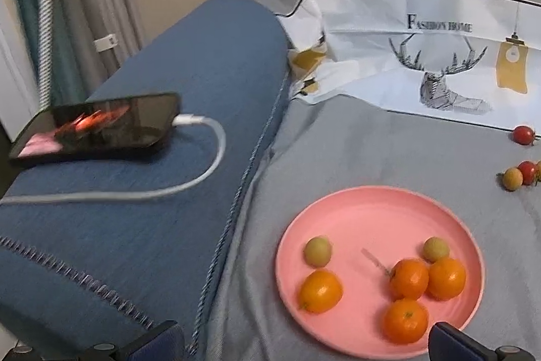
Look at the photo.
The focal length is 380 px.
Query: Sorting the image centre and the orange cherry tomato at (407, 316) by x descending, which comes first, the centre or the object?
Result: The object
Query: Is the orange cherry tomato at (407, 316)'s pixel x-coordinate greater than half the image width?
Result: Yes
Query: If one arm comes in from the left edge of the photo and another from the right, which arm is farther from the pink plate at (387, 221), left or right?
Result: Left
